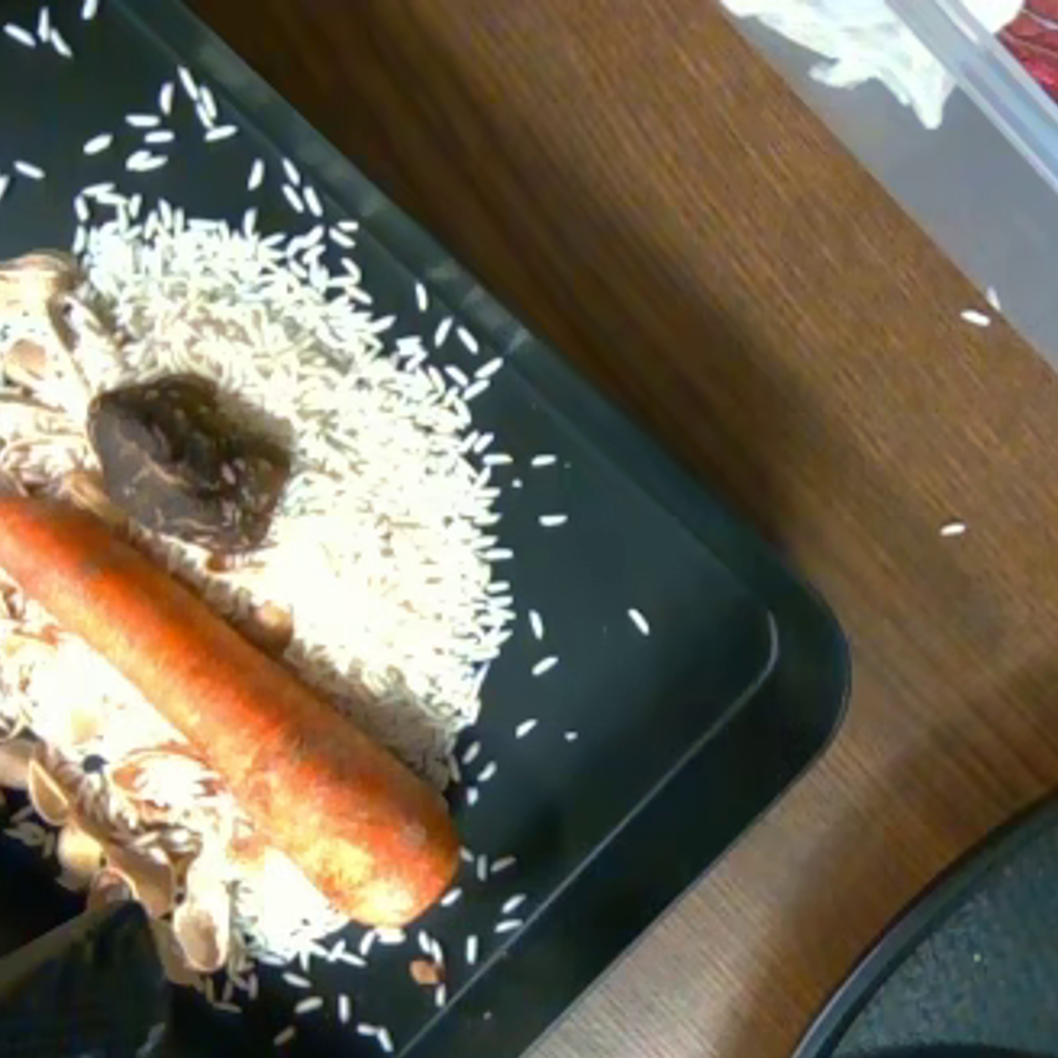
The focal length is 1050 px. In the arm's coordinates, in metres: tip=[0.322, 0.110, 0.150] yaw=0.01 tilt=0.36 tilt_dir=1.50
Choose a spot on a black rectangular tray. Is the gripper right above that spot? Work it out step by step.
Black rectangular tray: pixel (688, 711)
Spot straight below the gripper: (658, 663)
Gap right in the picture ≈ 0.008 m
Gap up in the picture ≈ -0.011 m
Picture right, in the arm's axes = (cos(yaw), sin(yaw)) = (cos(0.01), sin(0.01)) = (1.000, 0.010)
Picture up, in the arm's axes = (-sin(yaw), cos(yaw)) = (-0.010, 1.000)
Move = gap right · picture right + gap up · picture up = 0.008 · (1.000, 0.010) + (-0.011) · (-0.010, 1.000) = (0.008, -0.011) m
Goal = tip + move = (0.322, 0.110) + (0.008, -0.011) = (0.330, 0.099) m
Length of the move = √(0.008² + (-0.011)²) = 0.014 m
Lined up (within 0.02 m)? 0.014 < 0.02, so yes
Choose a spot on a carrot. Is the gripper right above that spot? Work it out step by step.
Carrot: pixel (343, 808)
Spot straight below the gripper: (658, 663)
Gap right in the picture ≈ -0.067 m
Gap up in the picture ≈ -0.026 m
Picture right, in the arm's axes = (cos(yaw), sin(yaw)) = (cos(0.01), sin(0.01)) = (1.000, 0.010)
Picture up, in the arm's axes = (-sin(yaw), cos(yaw)) = (-0.010, 1.000)
Move = gap right · picture right + gap up · picture up = -0.067 · (1.000, 0.010) + (-0.026) · (-0.010, 1.000) = (-0.067, -0.027) m
Goal = tip + move = (0.322, 0.110) + (-0.067, -0.027) = (0.255, 0.083) m
Length of the move = √((-0.067)² + (-0.027)²) = 0.072 m
Lined up (within 0.02 m)? 0.072 ≥ 0.02, so no
